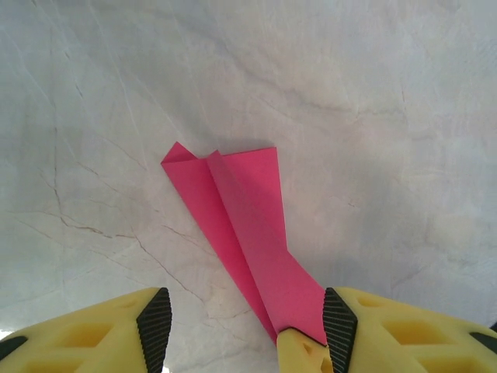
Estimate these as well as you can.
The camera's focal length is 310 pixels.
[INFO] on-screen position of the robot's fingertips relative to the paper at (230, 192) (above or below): Below.
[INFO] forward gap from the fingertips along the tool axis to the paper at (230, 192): 4 inches.
